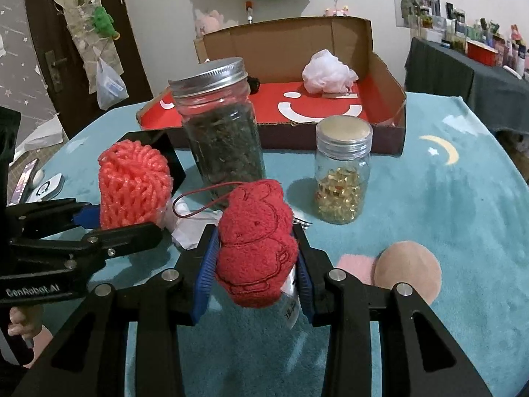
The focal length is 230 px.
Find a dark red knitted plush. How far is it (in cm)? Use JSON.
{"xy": [258, 246], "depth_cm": 9.4}
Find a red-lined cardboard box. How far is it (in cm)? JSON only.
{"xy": [275, 50], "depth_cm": 42.2}
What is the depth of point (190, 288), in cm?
7.1
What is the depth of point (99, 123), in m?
0.557
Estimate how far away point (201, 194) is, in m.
0.236
